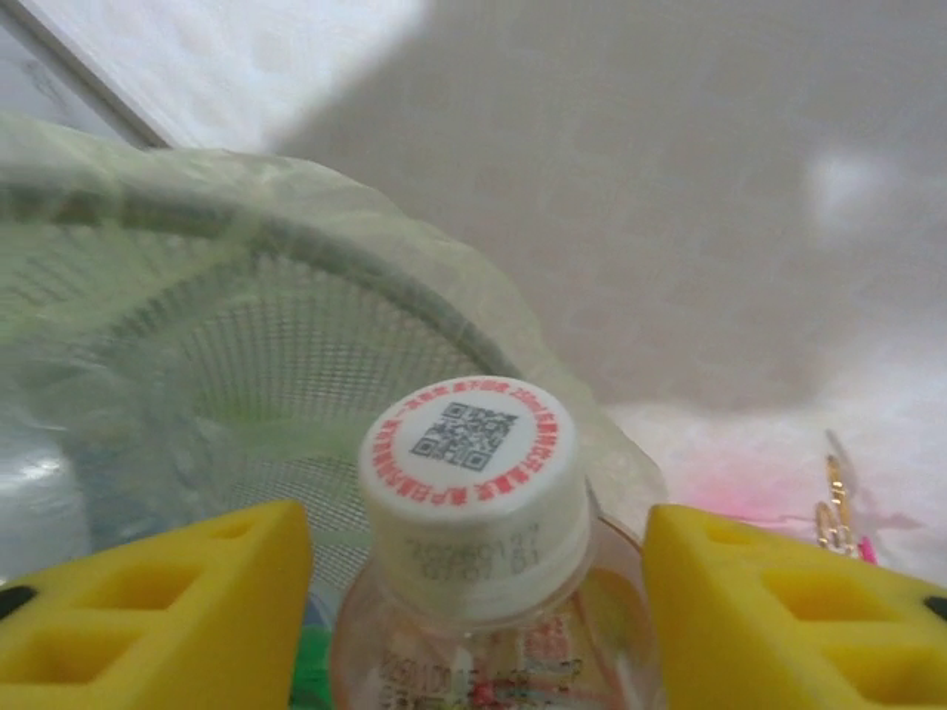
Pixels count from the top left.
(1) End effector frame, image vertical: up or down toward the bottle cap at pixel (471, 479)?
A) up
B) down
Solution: A) up
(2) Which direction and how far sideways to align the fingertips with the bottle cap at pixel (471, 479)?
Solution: 1mm left
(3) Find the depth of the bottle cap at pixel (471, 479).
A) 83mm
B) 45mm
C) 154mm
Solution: A) 83mm
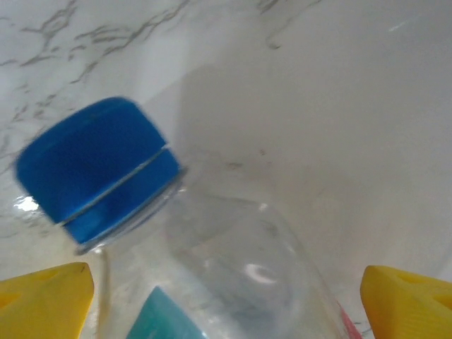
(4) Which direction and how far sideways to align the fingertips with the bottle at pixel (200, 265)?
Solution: 10mm left
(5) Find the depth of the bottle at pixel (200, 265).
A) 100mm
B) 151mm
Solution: A) 100mm
